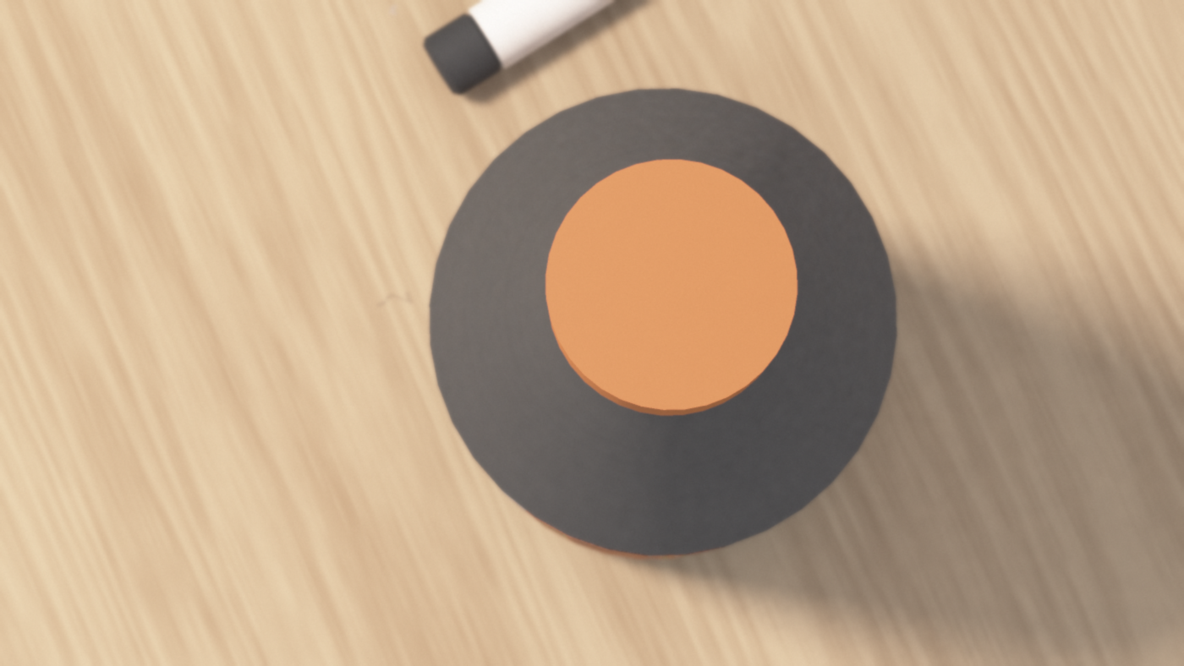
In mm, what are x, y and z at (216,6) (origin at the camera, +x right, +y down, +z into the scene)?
(-66, -57, 543)

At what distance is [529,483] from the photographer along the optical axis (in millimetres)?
414

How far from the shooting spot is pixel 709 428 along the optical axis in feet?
1.29

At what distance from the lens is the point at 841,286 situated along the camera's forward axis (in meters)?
0.41

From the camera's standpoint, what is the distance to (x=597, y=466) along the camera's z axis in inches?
15.85

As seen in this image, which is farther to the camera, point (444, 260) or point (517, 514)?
point (517, 514)

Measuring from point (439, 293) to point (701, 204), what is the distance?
0.196ft

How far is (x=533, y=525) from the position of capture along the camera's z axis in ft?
1.76

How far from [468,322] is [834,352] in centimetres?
4.9

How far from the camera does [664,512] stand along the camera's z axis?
0.41 m

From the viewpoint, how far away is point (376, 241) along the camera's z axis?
0.54 meters

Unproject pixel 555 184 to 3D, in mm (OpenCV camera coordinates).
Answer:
(-5, -19, 404)

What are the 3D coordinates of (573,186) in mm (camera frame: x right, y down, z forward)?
(-2, -19, 400)

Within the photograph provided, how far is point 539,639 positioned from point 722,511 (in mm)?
129

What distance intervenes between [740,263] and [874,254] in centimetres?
5.2

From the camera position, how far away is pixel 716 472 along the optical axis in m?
0.40

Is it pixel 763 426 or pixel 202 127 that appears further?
pixel 202 127

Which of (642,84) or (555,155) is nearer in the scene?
(555,155)

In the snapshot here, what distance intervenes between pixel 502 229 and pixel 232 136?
14.4cm

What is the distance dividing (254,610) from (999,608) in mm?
128

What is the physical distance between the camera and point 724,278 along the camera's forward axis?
370 millimetres
